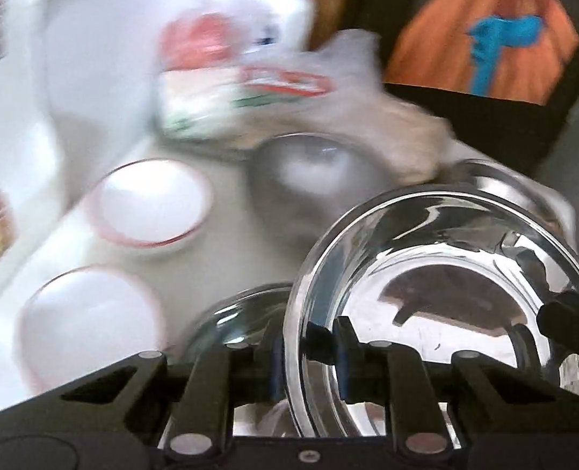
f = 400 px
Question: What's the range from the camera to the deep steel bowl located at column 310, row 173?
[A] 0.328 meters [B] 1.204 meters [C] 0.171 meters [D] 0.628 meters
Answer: [A]

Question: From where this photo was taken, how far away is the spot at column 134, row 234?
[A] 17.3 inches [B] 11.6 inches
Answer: [B]

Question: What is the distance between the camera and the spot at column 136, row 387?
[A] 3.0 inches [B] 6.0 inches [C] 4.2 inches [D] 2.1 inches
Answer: [A]

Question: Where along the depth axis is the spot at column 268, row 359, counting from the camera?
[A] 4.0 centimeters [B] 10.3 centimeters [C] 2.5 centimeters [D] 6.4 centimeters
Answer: [B]

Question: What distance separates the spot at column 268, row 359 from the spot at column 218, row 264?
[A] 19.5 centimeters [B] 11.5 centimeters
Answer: [A]

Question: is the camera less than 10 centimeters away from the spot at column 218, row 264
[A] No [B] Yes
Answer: [A]

